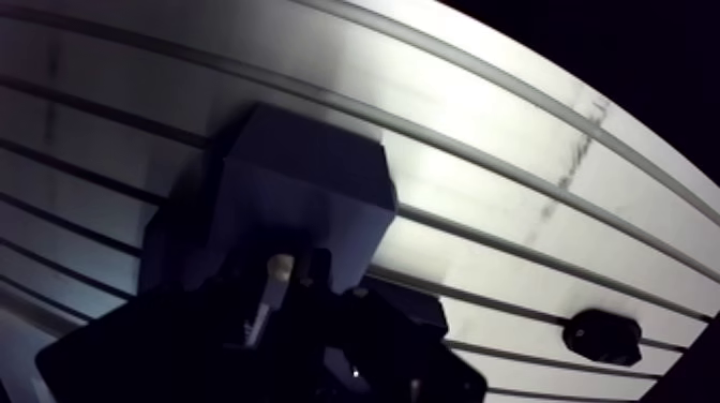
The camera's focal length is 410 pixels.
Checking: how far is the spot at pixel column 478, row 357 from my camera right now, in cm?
33.4 centimeters
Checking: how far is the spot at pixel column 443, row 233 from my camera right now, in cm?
26.7 centimeters
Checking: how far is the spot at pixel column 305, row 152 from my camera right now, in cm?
18.8 centimeters
